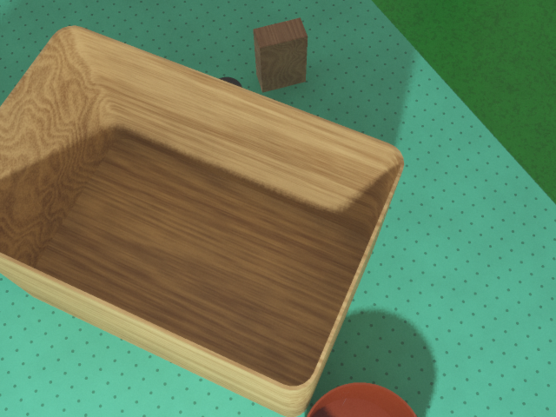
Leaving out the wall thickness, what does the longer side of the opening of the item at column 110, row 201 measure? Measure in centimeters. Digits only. 29.2
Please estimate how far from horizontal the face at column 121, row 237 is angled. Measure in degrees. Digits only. 0
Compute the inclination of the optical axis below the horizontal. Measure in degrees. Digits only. 66
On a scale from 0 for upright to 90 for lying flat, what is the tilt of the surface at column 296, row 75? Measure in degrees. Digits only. 0
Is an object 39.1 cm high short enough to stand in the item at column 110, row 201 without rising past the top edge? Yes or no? no
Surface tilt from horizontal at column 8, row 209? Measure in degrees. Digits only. 90
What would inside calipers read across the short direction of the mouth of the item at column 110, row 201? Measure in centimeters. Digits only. 18.6
